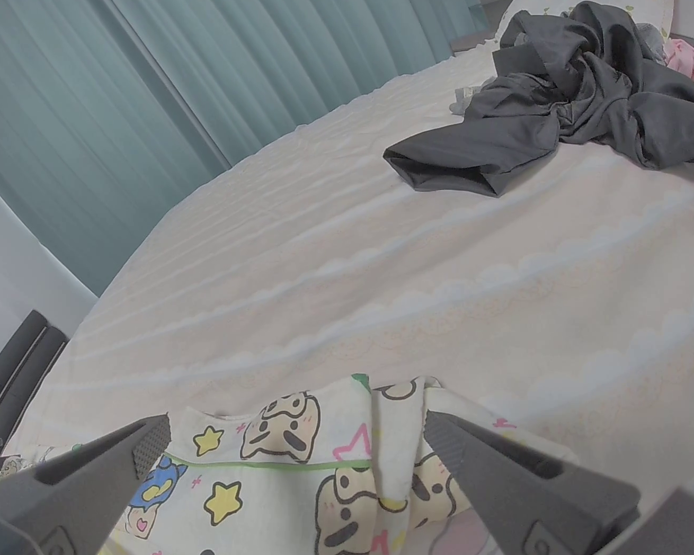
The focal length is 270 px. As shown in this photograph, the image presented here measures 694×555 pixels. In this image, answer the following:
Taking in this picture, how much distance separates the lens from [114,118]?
100.8cm

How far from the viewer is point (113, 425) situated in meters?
0.203

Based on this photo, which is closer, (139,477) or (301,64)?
(139,477)

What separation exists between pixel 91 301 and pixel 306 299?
2499 millimetres

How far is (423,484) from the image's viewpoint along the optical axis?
0.099 metres

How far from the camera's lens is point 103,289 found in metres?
1.676

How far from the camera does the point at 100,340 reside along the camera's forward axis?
39.2cm

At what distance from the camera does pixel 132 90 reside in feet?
3.125

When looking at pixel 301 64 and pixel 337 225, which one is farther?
pixel 301 64

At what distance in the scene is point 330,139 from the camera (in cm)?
60.9

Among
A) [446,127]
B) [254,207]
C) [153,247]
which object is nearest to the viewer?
[446,127]

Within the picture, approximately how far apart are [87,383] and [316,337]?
0.421 meters

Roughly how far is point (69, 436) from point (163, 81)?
150.8 centimetres

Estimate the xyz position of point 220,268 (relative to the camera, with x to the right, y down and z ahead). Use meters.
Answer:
(-0.176, -0.013, 0.357)

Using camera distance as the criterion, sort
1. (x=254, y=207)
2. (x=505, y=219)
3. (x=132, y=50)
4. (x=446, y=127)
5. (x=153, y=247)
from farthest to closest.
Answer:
(x=132, y=50) → (x=153, y=247) → (x=254, y=207) → (x=446, y=127) → (x=505, y=219)

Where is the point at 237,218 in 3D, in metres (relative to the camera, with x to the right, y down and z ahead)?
(-0.210, -0.117, 0.496)

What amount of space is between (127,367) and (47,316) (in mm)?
2064

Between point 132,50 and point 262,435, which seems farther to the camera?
point 132,50

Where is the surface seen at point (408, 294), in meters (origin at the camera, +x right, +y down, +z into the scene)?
(0.042, 0.011, 0.188)

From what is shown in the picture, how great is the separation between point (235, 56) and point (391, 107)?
94.3cm

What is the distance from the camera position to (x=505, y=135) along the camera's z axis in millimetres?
236

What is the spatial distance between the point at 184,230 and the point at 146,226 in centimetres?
118.1

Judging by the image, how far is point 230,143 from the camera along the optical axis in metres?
1.241
